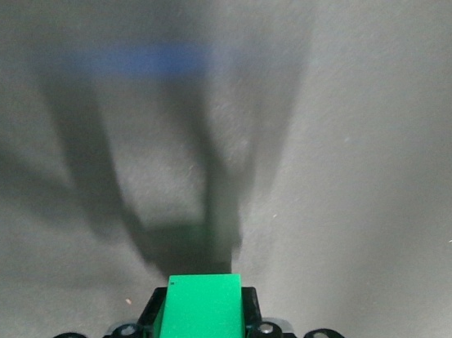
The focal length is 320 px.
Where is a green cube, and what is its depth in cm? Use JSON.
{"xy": [202, 324], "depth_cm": 13.0}
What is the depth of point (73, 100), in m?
0.11
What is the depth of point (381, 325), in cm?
24.4
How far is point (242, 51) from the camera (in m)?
0.11
